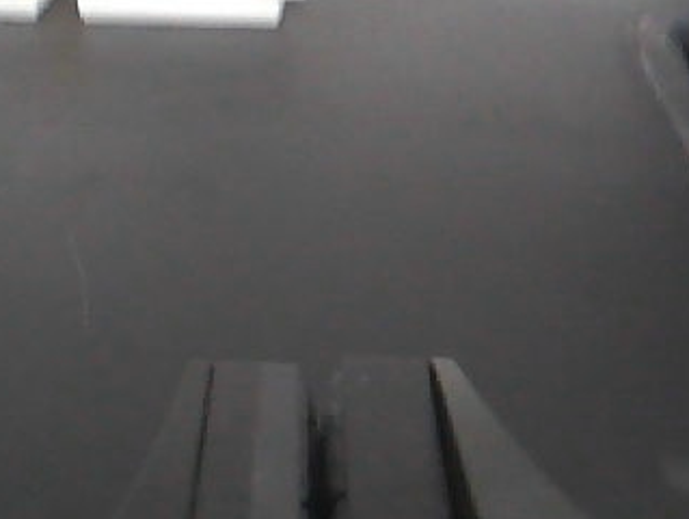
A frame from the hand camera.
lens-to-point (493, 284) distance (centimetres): 43.9
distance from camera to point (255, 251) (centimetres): 45.7
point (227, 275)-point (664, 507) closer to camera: point (664, 507)
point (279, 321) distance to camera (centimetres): 41.7
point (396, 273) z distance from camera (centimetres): 44.4
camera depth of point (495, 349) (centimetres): 40.3
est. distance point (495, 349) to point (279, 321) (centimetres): 8.3
